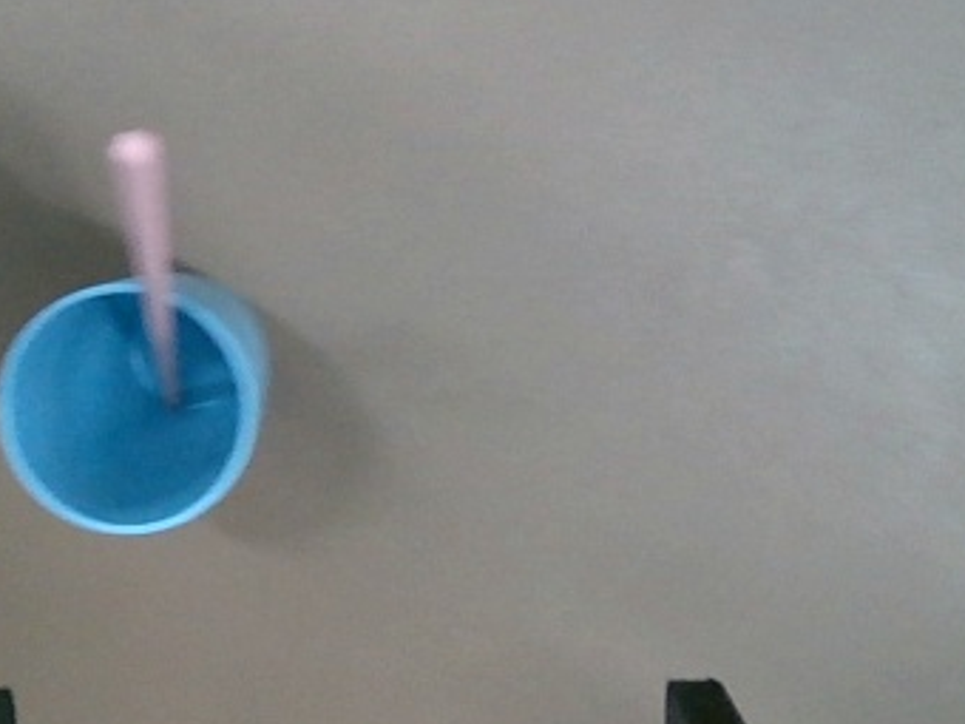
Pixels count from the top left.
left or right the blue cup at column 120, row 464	Left
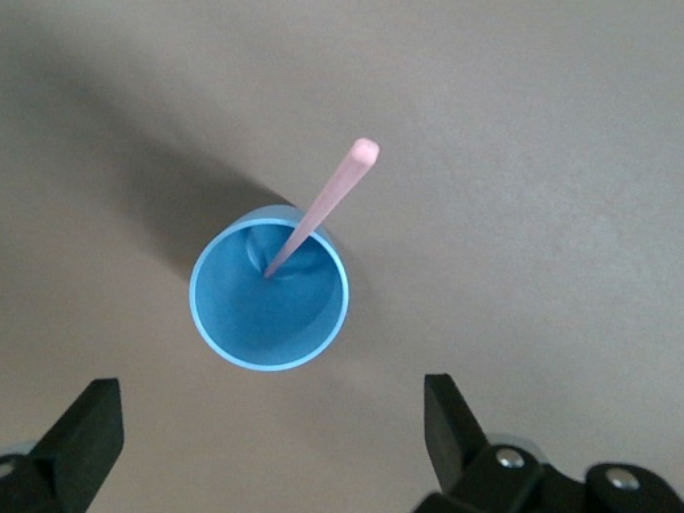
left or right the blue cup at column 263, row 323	Left
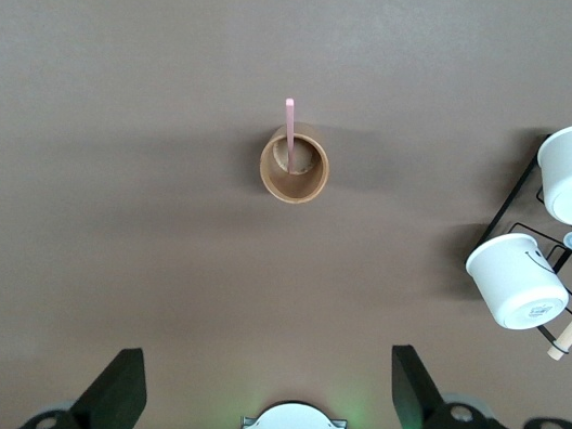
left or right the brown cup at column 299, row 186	Right
